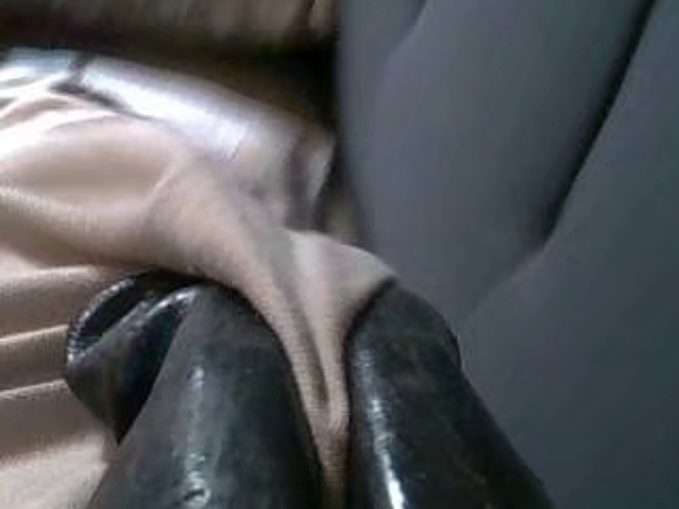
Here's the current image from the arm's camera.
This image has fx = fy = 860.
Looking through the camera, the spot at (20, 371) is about 10.9cm away.
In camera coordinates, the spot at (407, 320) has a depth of 7.5cm.
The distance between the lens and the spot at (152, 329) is 8.4cm.
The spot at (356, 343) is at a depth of 7.1cm.
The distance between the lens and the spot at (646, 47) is 27.6cm.
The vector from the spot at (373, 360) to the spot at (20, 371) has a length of 6.1cm.
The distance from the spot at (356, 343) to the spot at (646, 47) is 23.6cm.
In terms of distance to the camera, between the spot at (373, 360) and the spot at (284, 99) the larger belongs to the spot at (284, 99).
